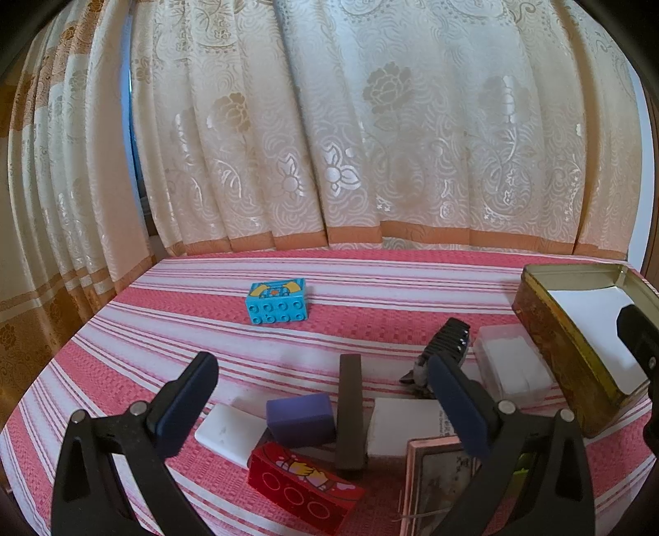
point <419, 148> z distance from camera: 32 cm
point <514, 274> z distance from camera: 30 cm
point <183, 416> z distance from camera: 7 cm
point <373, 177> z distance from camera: 38 cm
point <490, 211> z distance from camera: 34 cm
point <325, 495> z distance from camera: 9 cm
